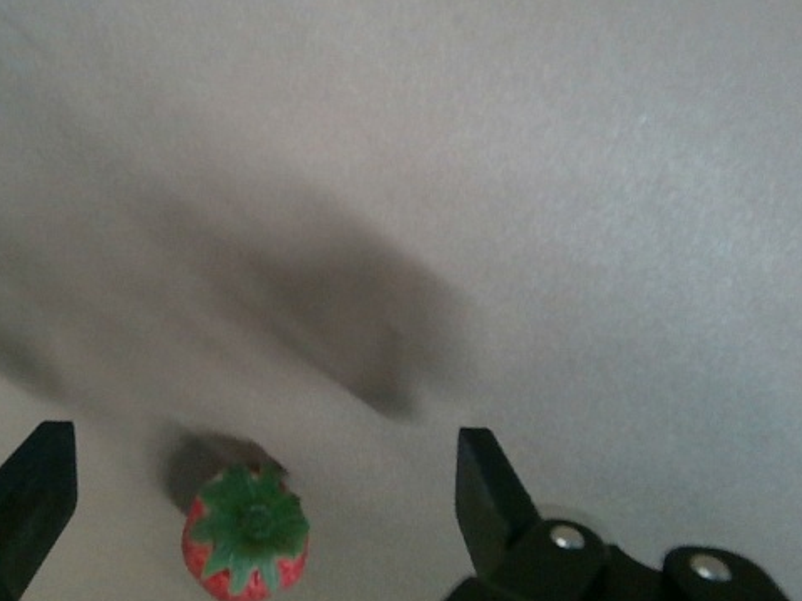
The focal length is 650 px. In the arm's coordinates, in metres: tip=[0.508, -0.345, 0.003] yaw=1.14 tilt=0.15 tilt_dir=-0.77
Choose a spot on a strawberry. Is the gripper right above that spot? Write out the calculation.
Strawberry: at (245, 541)
Where the gripper would land: (271, 443)
Offset right in the image ≈ -0.005 m
Offset up in the image ≈ -0.017 m
Image right, in the arm's axes = (cos(yaw), sin(yaw)) = (cos(1.14), sin(1.14)) = (0.418, 0.909)
Image up, in the arm's axes = (-sin(yaw), cos(yaw)) = (-0.909, 0.418)
Move = offset right × image right + offset up × image up = -0.005 × (0.418, 0.909) + (-0.017) × (-0.909, 0.418) = (0.013, -0.012) m
Goal = tip + move = (0.508, -0.345) + (0.013, -0.012) = (0.521, -0.357) m
Distance to move = √(0.013² + (-0.012)²) = 0.018 m
Lined up (within 0.02 m)? 0.018 < 0.02, so yes
